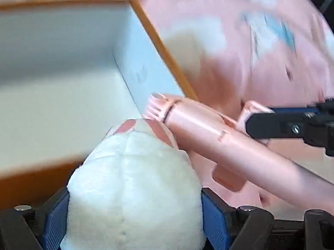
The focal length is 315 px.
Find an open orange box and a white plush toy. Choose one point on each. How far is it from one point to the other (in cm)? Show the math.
Open orange box: pixel (35, 188), depth: about 25.5 cm
White plush toy: pixel (133, 209), depth: about 12.1 cm
Gap across the image: about 8.9 cm
Depth gap = 25.5 - 12.1 = 13.4 cm
Straight-line distance = sqrt(gap across the image^2 + depth gap^2) = sqrt(8.9^2 + 13.4^2) = 16.1 cm
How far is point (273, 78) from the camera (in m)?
0.43
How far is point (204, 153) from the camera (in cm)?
24.3
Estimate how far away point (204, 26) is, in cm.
49.1
